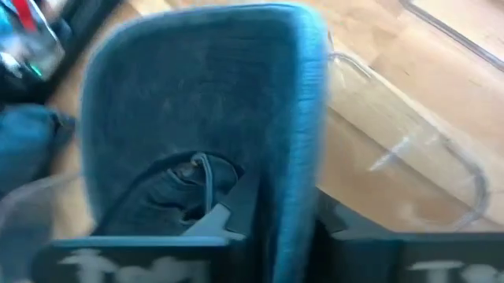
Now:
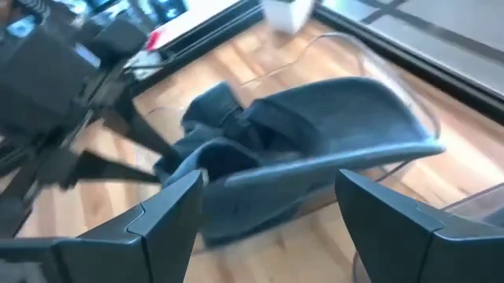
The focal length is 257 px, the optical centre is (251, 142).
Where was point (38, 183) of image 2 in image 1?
moved
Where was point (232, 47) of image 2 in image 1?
out of view
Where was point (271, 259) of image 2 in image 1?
out of view
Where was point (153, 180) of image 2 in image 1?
moved
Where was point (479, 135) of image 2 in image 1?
out of view
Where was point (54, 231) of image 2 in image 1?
out of view
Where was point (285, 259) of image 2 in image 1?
out of view
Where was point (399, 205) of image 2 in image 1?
on the gripper
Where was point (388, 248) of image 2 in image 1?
on the gripper
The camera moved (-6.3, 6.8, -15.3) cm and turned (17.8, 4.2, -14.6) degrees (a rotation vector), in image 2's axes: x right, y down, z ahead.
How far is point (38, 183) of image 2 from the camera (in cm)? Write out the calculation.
In image 1: it moved, so can't triangulate
Depth by eye: about 17.1 cm
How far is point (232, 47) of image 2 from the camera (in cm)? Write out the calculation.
In image 1: out of view, so can't triangulate
Depth by eye: about 49.3 cm
